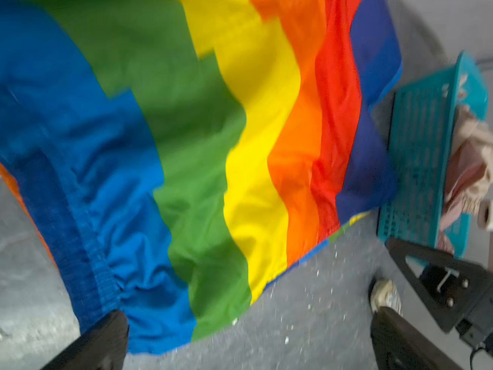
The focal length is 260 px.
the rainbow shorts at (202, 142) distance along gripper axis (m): 0.117
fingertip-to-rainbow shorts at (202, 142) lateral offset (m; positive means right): -0.033
